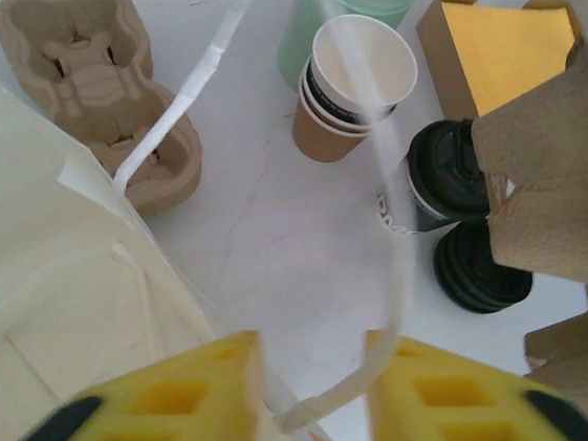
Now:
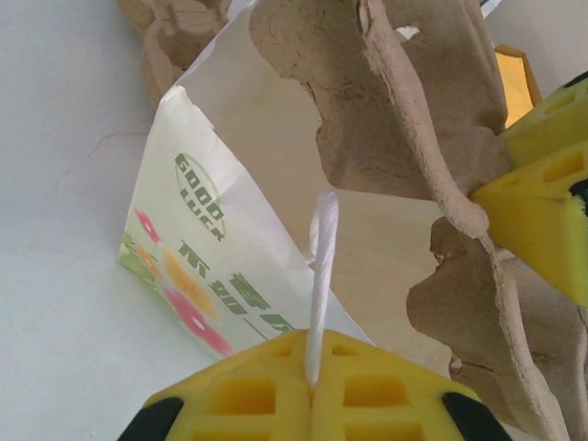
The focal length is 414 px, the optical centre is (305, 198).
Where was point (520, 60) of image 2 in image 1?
[563, 10]
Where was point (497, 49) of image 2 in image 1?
[529, 5]
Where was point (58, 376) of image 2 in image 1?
out of view
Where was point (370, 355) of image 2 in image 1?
on the gripper
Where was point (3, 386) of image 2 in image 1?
out of view
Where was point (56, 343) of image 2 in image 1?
out of view
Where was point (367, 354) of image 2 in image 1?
on the gripper
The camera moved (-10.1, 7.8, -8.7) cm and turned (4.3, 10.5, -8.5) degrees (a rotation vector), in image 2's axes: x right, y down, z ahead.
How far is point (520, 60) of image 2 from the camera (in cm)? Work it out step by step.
Same point in image 1: (563, 10)
Lens distortion: small
Without the rotation = (563, 10) rotated by (-4.3, -10.5, 8.5) degrees = (482, 91)
Parallax in x = 482 − 520 = -38 px
Pixels from centre = 482 − 305 = 177 px
Depth = (focal length × move right − pixels from centre × move ahead) ÷ parallax = (414 × (-10.1) − 177 × (-8.7)) ÷ (-38) = (-4181.4 − (-1539.9)) ÷ (-38) = -2641.5 ÷ (-38) = 69.5 cm
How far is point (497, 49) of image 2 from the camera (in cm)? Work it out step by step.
Same point in image 1: (529, 5)
Lens distortion: small
Without the rotation = (529, 5) rotated by (-4.3, -10.5, 8.5) degrees = (455, 81)
Parallax in x = 455 − 497 = -42 px
Pixels from centre = 455 − 305 = 150 px
Depth = (focal length × move right − pixels from centre × move ahead) ÷ parallax = (414 × (-10.1) − 150 × (-8.7)) ÷ (-42) = (-4181.4 − (-1305)) ÷ (-42) = -2876.4 ÷ (-42) = 68.5 cm
